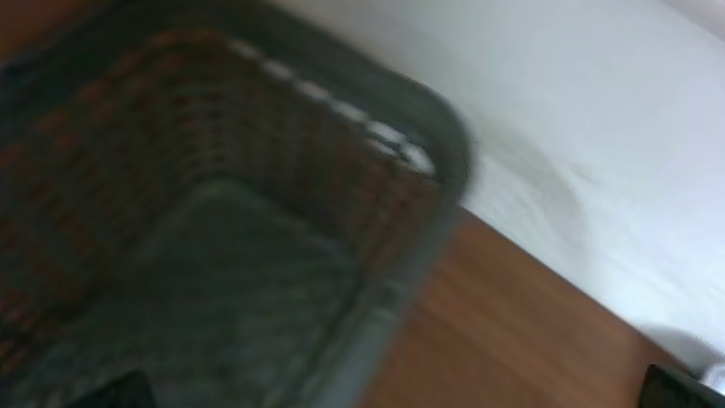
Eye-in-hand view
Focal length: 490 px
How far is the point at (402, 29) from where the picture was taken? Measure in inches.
From where the picture was taken, the point at (402, 29) is about 21.0 inches away.
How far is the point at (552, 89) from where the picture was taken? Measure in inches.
From where the picture was taken, the point at (552, 89) is about 18.4 inches away.
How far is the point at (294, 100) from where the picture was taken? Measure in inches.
From where the picture was taken, the point at (294, 100) is about 17.1 inches away.
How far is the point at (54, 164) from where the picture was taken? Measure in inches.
From where the picture was taken, the point at (54, 164) is about 15.3 inches away.
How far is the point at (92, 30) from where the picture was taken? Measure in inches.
From where the picture was taken, the point at (92, 30) is about 14.7 inches away.
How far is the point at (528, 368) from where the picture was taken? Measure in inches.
From where the picture was taken, the point at (528, 368) is about 22.6 inches away.
